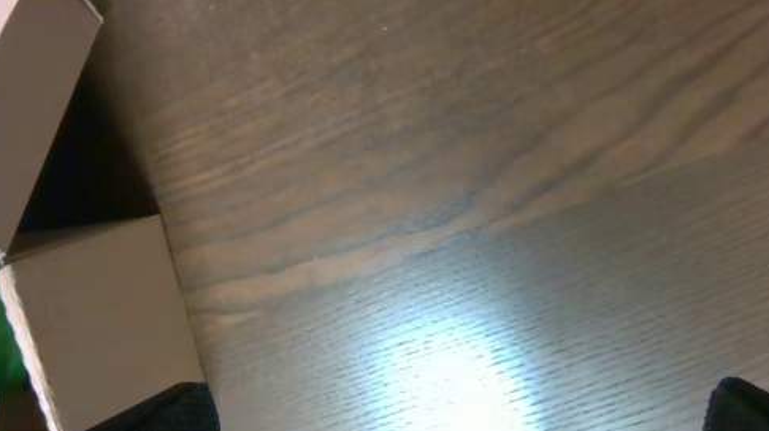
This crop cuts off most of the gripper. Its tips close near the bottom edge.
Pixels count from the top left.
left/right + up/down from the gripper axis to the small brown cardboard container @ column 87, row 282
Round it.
left: 17cm, down: 5cm
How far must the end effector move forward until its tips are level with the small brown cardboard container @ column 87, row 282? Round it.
13cm
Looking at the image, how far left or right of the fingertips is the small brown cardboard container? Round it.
left: 17cm
